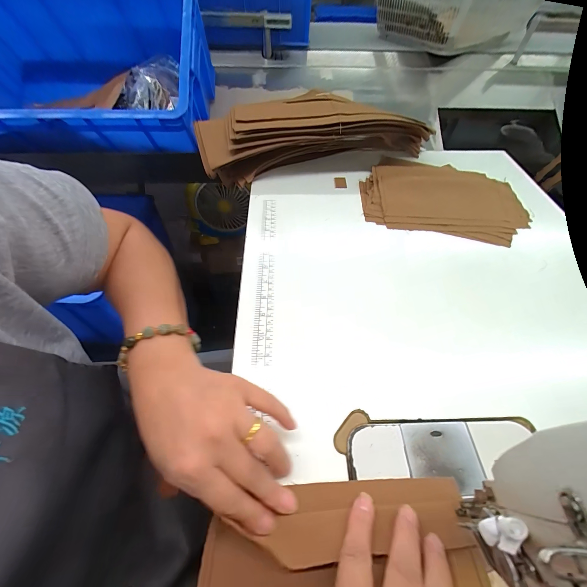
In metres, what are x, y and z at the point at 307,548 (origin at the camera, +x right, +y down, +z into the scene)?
(0.010, 0.188, 0.189)

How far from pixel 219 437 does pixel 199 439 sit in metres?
0.014

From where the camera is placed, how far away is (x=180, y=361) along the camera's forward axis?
225 mm

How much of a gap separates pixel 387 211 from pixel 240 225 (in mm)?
588

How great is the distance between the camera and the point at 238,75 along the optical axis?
72.3cm

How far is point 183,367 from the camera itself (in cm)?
22.0

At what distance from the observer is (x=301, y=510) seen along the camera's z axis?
0.680 feet

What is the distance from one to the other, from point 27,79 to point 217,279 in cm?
69.4

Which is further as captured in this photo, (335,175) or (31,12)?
(31,12)

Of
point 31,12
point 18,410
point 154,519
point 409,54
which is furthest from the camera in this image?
point 409,54

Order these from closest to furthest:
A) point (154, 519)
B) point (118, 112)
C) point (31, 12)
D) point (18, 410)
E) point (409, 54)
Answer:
point (18, 410), point (154, 519), point (118, 112), point (31, 12), point (409, 54)

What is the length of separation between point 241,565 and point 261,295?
0.791 ft

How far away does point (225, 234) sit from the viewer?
89.9 centimetres

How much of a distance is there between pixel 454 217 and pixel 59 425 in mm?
536

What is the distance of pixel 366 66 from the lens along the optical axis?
750mm

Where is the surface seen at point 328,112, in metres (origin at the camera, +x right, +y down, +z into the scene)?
(0.061, -0.317, 0.449)

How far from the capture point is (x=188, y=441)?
17.5 centimetres

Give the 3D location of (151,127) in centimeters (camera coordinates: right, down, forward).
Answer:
(-26.1, -30.6, 47.1)

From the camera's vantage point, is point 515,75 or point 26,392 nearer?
point 26,392

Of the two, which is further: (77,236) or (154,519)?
(154,519)

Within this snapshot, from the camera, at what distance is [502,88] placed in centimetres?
77.1

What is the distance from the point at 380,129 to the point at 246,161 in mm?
240

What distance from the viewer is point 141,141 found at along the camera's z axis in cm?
50.5
